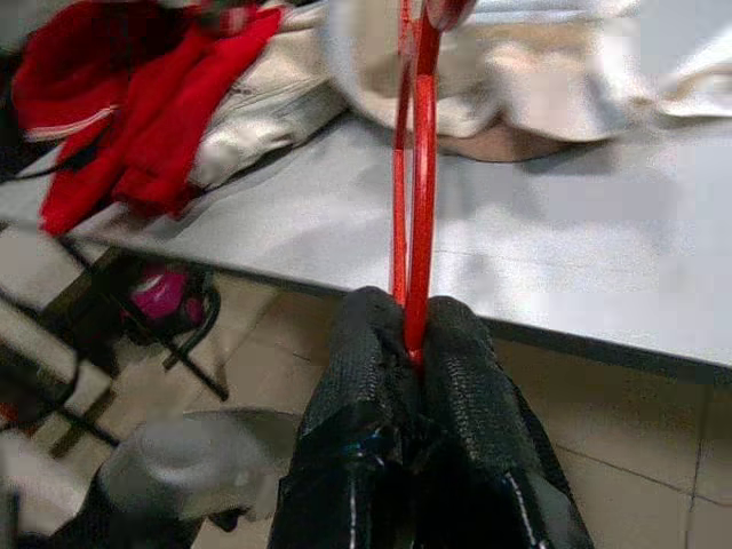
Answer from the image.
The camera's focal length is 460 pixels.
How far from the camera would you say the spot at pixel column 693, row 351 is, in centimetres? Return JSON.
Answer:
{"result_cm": 18.0}
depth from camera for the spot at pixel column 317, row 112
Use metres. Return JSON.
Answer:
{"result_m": 0.446}
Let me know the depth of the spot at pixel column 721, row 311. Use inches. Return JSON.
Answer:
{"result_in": 7.4}
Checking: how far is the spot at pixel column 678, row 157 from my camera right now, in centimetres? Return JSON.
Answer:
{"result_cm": 25.3}
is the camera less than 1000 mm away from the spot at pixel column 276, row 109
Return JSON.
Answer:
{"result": true}
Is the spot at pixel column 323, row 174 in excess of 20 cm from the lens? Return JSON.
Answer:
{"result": true}
